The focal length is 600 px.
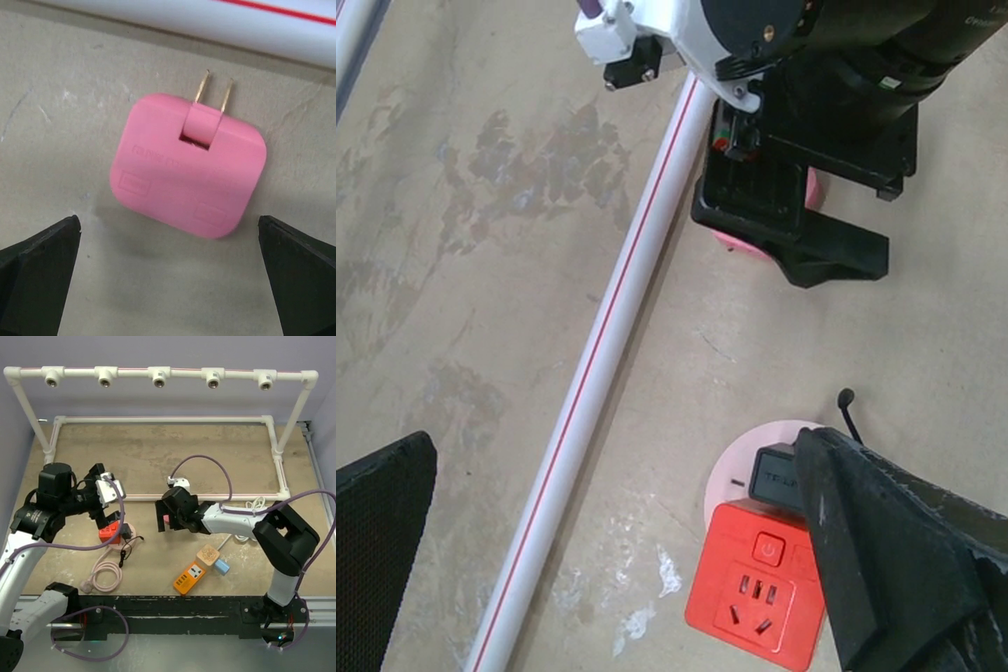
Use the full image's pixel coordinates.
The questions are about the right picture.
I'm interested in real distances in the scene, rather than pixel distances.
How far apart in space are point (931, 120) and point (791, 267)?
0.147 m

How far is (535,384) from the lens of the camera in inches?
16.99

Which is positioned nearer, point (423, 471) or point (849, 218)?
point (423, 471)

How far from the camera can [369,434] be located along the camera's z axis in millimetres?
470

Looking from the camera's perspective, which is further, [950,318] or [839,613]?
[950,318]

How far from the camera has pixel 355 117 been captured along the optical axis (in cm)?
55.7

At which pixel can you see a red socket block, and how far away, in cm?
(759, 584), 27.5 cm

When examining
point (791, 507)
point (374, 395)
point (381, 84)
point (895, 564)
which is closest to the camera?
point (895, 564)

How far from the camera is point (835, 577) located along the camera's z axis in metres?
0.128

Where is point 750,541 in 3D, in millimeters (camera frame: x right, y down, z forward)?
(36, 94, 275)

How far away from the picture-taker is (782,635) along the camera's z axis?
263 millimetres

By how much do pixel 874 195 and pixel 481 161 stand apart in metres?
0.311

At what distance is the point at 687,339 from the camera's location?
401mm

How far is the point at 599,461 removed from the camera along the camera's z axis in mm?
402

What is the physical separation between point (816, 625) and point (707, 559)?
5.5 centimetres

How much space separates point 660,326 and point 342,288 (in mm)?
300

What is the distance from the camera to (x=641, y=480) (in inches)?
15.35

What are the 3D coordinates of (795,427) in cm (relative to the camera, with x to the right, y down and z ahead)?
(6.9, 5.2, 34.0)
